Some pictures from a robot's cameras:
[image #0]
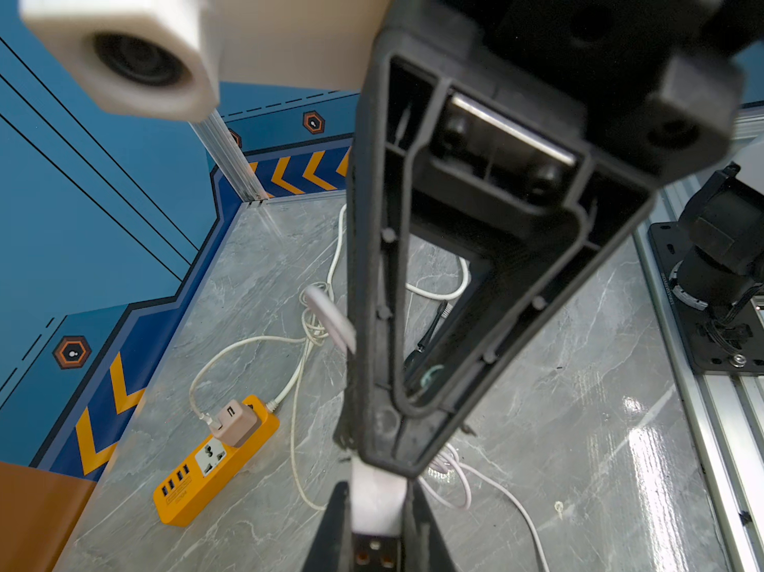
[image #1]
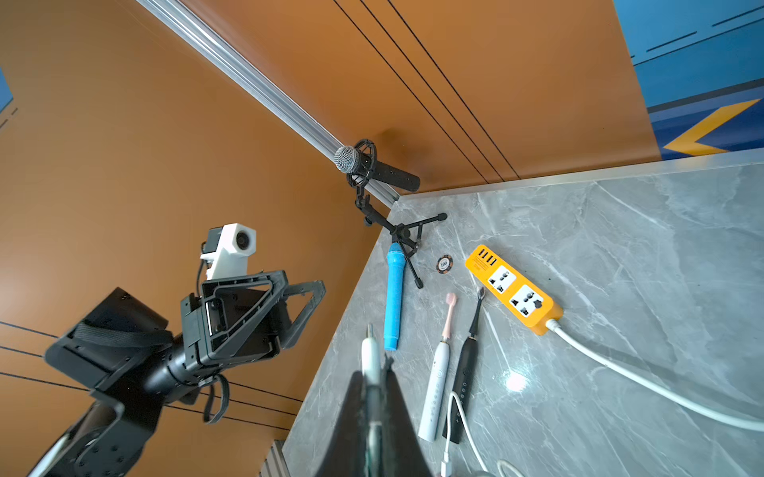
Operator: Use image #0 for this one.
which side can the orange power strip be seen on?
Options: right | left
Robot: left
